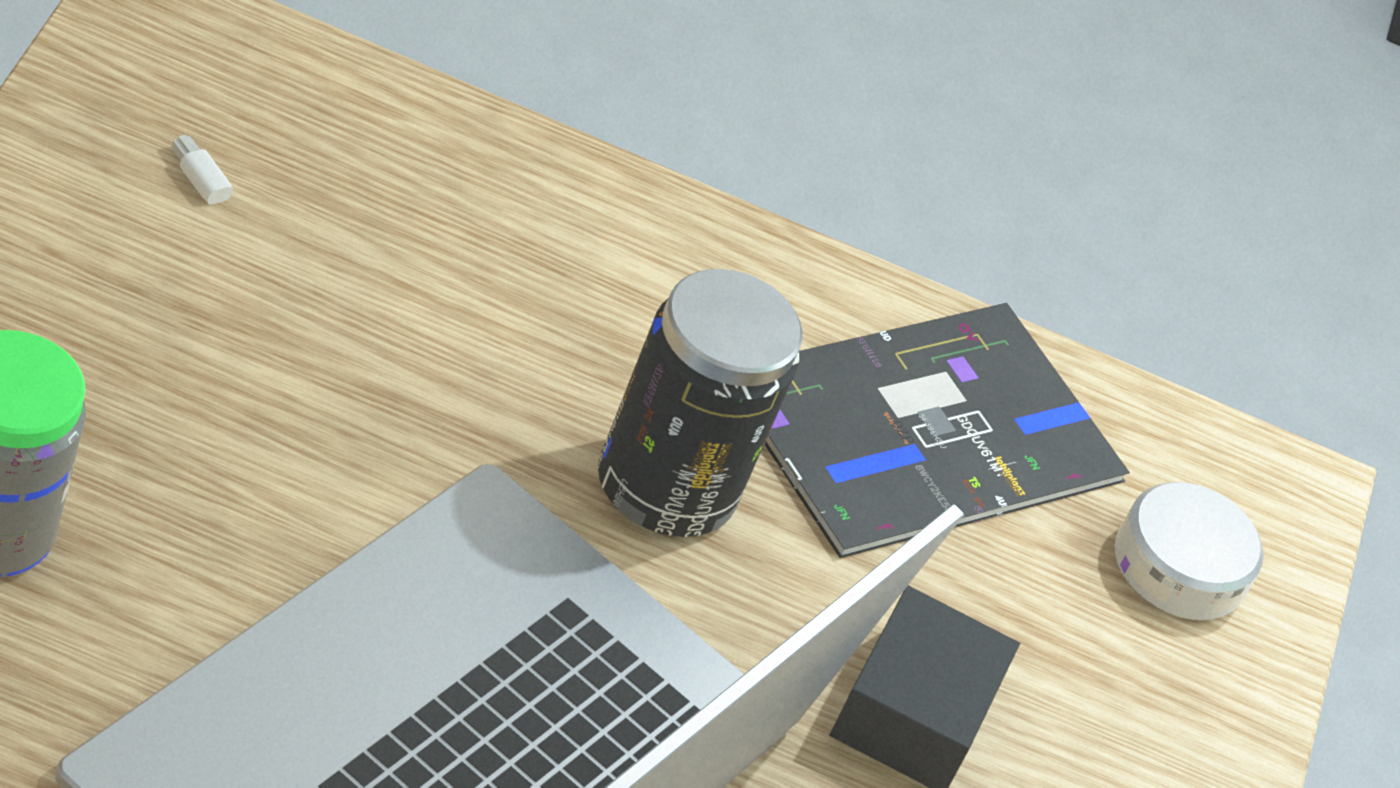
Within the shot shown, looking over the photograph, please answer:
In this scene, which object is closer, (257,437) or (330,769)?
(330,769)

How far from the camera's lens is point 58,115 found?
7.504 feet

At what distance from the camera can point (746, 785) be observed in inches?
82.19

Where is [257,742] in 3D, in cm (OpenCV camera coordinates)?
(-23.2, 18.3, 199.9)

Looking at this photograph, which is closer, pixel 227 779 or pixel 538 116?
pixel 227 779

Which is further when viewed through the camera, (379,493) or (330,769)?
(379,493)

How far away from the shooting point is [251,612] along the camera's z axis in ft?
6.799

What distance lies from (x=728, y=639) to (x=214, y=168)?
42.8cm

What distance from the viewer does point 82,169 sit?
7.422 ft

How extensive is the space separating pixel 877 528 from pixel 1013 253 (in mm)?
1169

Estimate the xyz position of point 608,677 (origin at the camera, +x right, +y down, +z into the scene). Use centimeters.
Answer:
(-5.0, 15.6, 209.5)

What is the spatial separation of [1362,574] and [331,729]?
4.658ft

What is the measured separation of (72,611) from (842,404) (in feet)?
1.659

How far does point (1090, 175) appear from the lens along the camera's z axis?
3472 mm

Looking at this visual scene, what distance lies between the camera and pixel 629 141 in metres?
3.329

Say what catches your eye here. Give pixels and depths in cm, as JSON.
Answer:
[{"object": "jar", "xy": [700, 402], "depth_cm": 210.9}, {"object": "plug", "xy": [202, 171], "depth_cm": 227.0}]

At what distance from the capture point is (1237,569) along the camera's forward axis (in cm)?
225.7

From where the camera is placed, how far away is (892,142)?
11.241 feet
